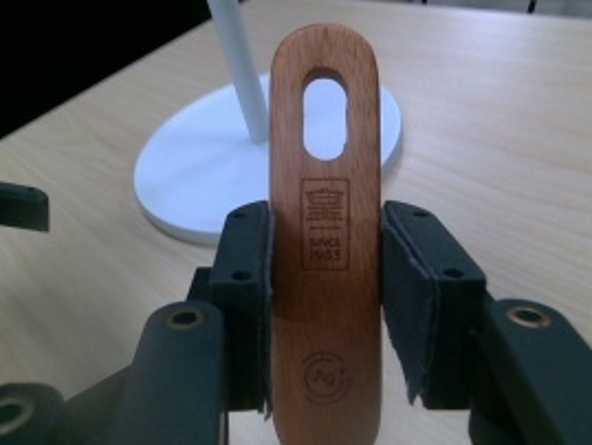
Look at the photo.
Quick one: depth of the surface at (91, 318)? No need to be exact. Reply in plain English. The depth at the surface at (91, 318) is 281 millimeters.
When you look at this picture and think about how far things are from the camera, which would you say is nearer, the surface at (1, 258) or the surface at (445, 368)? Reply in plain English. In the comparison between the surface at (1, 258) and the surface at (445, 368), the closer to the camera is the surface at (445, 368).
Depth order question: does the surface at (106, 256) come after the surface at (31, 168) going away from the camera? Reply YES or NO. NO
